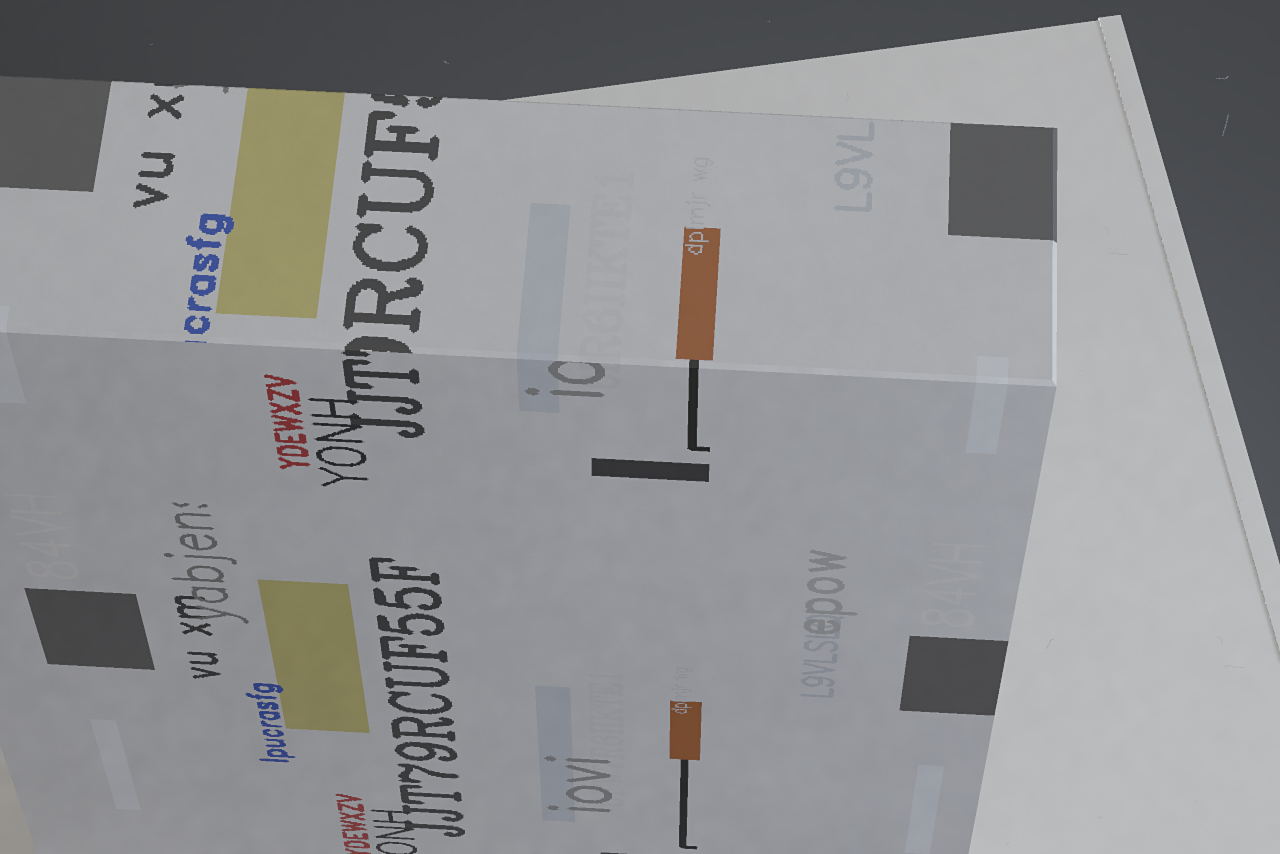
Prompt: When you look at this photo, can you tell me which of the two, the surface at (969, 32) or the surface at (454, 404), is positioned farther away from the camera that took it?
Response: The surface at (969, 32).

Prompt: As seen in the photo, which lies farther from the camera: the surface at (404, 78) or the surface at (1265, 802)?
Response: That's the surface at (404, 78).

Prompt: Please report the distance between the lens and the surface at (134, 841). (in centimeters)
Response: Depth: 78.5 cm.

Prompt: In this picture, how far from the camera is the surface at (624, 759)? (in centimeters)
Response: Looks like 73.4 cm.

